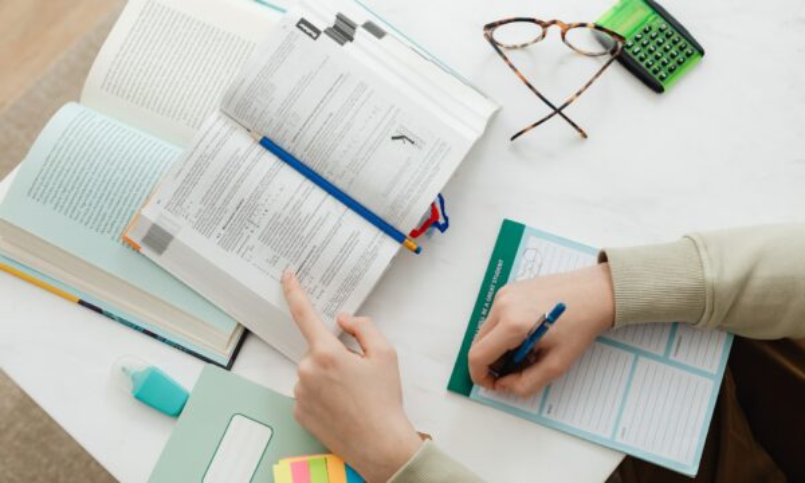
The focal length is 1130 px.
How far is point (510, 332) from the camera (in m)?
1.074
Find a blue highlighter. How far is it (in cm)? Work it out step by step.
Position in the image: (149, 385)
Edge pixels: (114, 364), (183, 407)
Size in pixels = sqrt((183 - 114)^2 + (407 - 364)^2) = 81 px
Actual size ≈ 8.0 cm
Distance from the camera = focal length * actual size / size in pixels = 1130 * 8.0 / 81 = 111.6 cm
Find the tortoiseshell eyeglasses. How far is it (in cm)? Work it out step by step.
Position in the image: (570, 38)
Edge pixels: (486, 38), (612, 61)
Size in pixels = sqrt((612 - 486)^2 + (61 - 38)^2) = 128 px
Actual size ≈ 13.4 cm
Distance from the camera = focal length * actual size / size in pixels = 1130 * 13.4 / 128 = 118.3 cm
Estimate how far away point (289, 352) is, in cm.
113.2
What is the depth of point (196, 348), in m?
1.143
